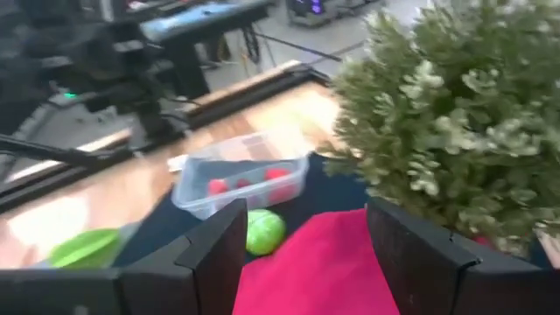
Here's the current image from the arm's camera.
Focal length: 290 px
Question: If the end effector travels 0.96 inches straight along where it's pointed, does it stop short of the bushy potted plant located at 455,122?
Answer: Yes.

Question: Is the tupperware located at 245,175 beyond where the jaws end up after a 30 inches advance along their pointing direction?
Answer: No.

Question: I'm aiming for the tupperware located at 245,175: left or right from here?
Answer: left

Question: What is the lateral distance, with direction, from the gripper tips to the bushy potted plant located at 455,122 in inches? Positive means right.
Answer: +3.0

Question: To point directly at the bushy potted plant located at 455,122, which way does the arm need to shift in the wrist camera view, upward or downward?
Answer: up

